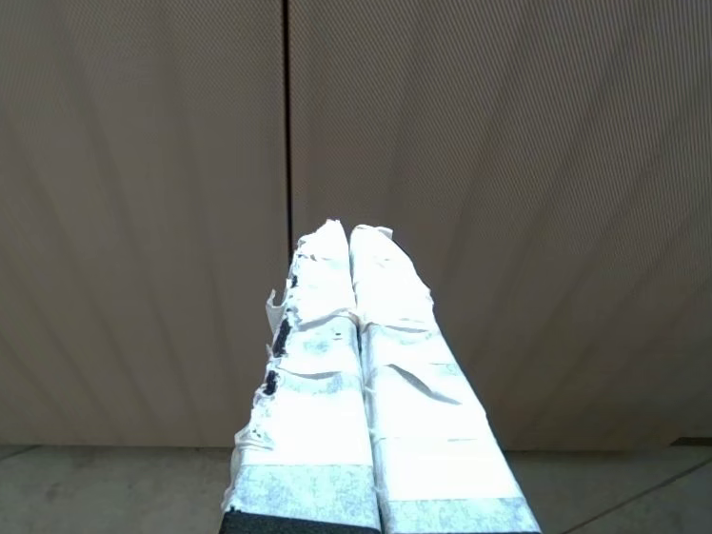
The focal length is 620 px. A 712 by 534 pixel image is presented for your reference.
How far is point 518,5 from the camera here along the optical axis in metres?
0.263

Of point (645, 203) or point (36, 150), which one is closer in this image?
point (36, 150)

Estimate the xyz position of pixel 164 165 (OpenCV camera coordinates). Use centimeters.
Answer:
(-10.2, -5.4, 32.4)

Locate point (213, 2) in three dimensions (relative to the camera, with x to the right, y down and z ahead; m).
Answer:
(-0.058, -0.108, 0.252)

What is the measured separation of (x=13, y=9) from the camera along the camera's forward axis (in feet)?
0.817

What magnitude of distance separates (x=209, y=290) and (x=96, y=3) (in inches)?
8.43

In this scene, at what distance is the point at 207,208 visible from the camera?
35.4 centimetres

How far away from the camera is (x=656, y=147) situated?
0.335 m

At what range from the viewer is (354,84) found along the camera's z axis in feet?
0.952

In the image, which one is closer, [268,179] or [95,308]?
[268,179]

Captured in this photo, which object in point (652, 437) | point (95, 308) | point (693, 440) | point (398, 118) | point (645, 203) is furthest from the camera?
point (693, 440)

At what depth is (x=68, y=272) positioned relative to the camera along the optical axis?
0.400 metres

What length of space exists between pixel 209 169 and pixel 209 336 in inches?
7.26

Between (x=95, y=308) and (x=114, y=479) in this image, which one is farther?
(x=114, y=479)

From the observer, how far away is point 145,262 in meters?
0.393

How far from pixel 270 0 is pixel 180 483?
2.011 feet

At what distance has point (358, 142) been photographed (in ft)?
1.047

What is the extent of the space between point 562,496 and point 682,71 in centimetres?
58.4

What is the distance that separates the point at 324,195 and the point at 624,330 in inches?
11.04

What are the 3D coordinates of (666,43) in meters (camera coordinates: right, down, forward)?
(0.133, -0.096, 0.283)

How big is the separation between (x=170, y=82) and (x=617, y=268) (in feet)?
1.000

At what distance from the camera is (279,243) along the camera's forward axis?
38.5 cm

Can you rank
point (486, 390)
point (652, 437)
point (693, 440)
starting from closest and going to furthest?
point (486, 390), point (652, 437), point (693, 440)
